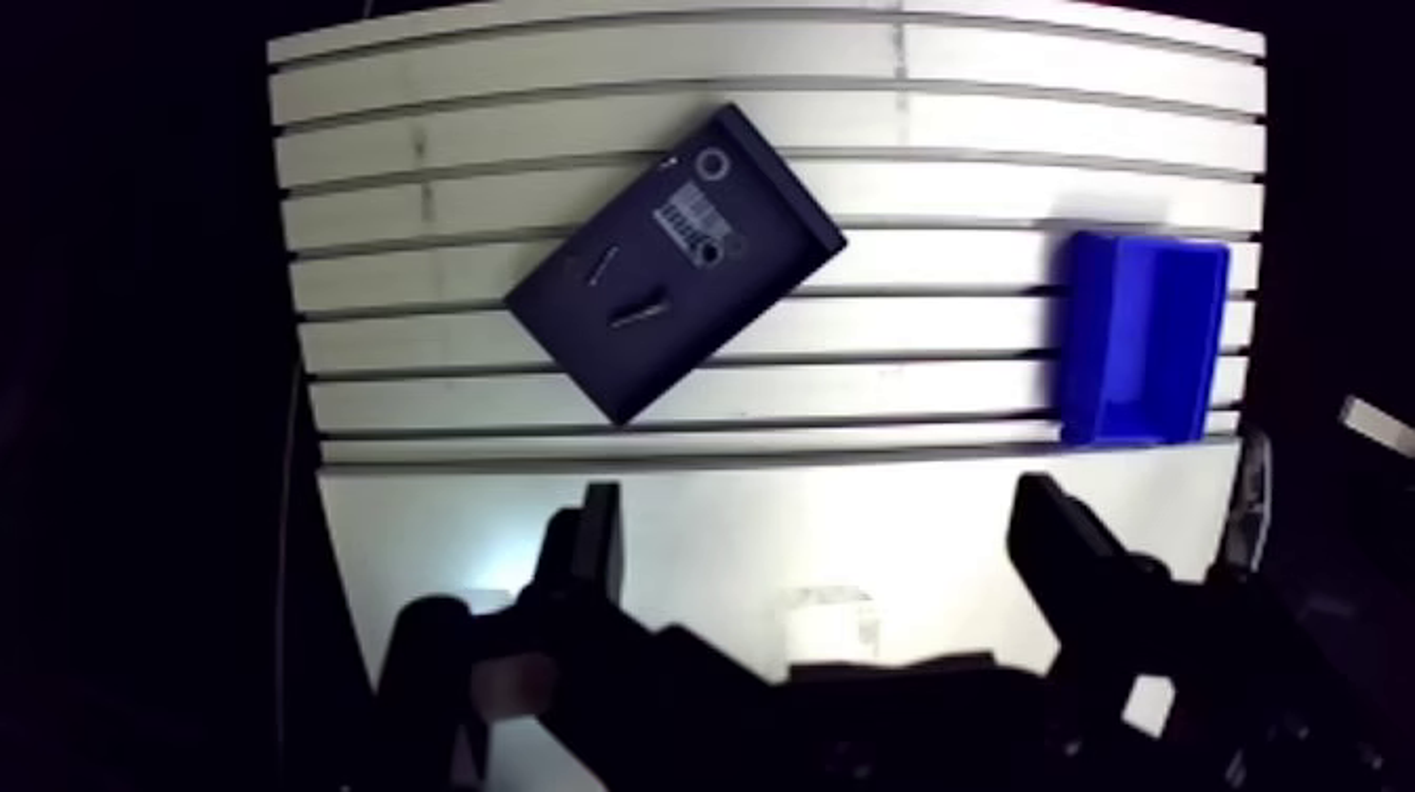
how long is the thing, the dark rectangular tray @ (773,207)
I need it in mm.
216 millimeters
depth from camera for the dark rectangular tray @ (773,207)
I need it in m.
0.551 meters
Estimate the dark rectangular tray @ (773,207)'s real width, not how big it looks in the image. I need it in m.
0.128 meters
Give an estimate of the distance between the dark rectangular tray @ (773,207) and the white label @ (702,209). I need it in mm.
50 millimeters
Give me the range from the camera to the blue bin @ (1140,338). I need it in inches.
22.5 inches
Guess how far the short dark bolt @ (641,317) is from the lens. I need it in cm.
56.8 centimeters
